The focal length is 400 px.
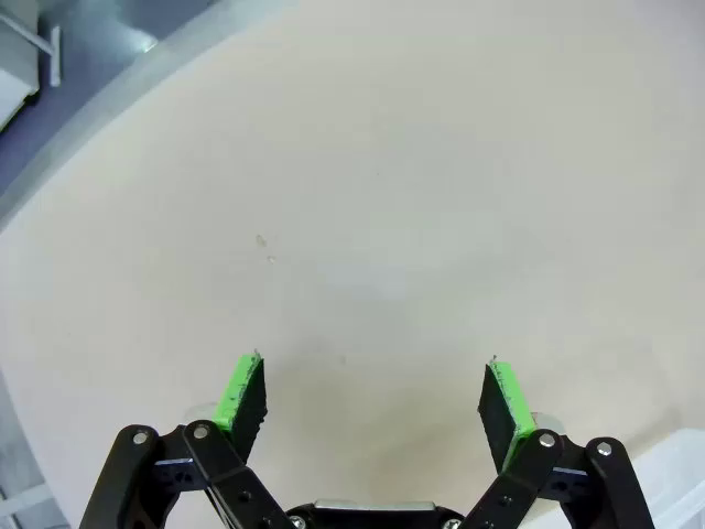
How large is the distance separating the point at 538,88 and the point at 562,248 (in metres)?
0.113

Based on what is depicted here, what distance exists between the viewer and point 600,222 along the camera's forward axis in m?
0.223

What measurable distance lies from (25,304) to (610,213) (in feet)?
1.600

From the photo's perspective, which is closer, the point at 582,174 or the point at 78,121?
the point at 582,174

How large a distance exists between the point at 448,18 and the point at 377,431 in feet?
0.964

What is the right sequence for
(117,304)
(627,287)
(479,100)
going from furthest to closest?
(117,304) > (479,100) > (627,287)

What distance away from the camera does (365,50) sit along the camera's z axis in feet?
0.849

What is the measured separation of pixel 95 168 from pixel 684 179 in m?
0.470

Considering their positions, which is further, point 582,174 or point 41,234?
point 41,234

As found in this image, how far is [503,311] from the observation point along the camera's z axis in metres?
0.228

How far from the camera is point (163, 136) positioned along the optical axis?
10.90 inches

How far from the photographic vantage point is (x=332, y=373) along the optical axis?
239 mm

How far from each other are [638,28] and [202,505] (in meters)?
0.515

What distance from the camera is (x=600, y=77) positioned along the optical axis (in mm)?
231

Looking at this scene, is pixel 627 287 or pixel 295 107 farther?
pixel 295 107

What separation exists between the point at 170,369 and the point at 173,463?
18.9cm

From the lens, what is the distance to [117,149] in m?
0.283

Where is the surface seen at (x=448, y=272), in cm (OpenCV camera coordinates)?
(5.8, 0.1, 23.5)

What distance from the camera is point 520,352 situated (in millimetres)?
224

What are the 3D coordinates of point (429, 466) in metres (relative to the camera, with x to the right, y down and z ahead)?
(0.047, 0.122, 0.224)

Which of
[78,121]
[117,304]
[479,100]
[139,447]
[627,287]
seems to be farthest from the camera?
[78,121]

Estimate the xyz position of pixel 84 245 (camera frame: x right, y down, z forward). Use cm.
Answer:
(-22.2, -2.1, 27.9)

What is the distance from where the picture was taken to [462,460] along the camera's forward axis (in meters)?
0.222
